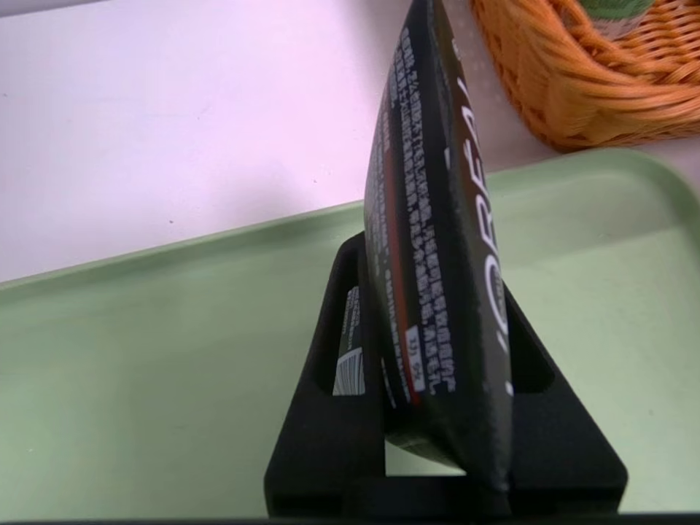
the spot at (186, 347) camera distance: 191 mm.
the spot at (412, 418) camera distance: 75 mm.
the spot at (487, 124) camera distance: 231 mm.
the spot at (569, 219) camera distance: 207 mm.
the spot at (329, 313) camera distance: 102 mm.
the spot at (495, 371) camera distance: 64 mm.
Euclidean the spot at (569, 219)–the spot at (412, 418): 166 mm.
